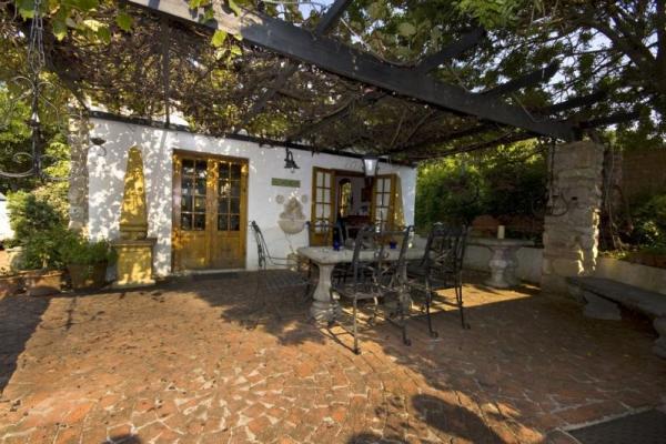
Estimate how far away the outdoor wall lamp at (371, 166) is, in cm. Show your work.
Edges: (370, 156), (370, 177)
True size ≈ 31.7 cm
Size in the image = 177 - 156 = 21 px
Focal length ≈ 320 px
Distance from the camera = focal length * true size / size in the image = 320 * 31.7 / 21 = 483.0 cm
